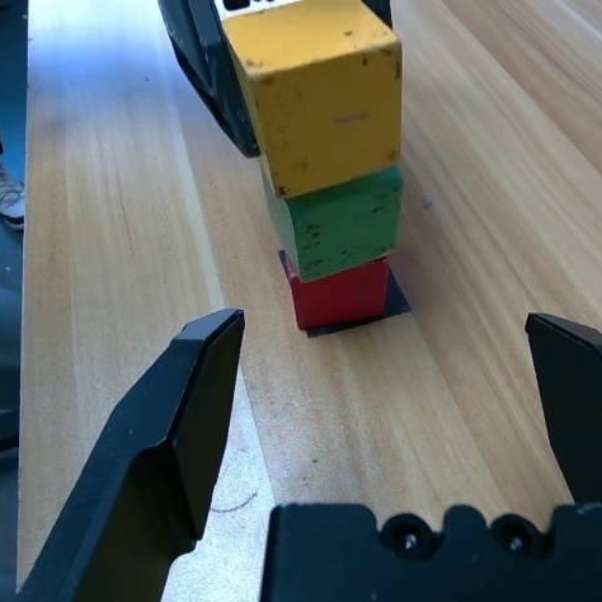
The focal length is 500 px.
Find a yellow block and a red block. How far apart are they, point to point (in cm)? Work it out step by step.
Yellow block: pixel (318, 62), depth ≈ 12.3 cm
Red block: pixel (346, 297), depth ≈ 21.4 cm
Gap across the image ≈ 5.7 cm
Depth gap = 21.4 − 12.3 = 9.1 cm
Distance = √(gap across the image² + depth gap²) = √(5.7² + 9.1²) = 10.7 cm
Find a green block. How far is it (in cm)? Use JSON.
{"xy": [334, 229], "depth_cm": 17.2}
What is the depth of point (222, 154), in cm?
29.8
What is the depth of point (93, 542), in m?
0.064
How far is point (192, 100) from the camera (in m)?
0.330
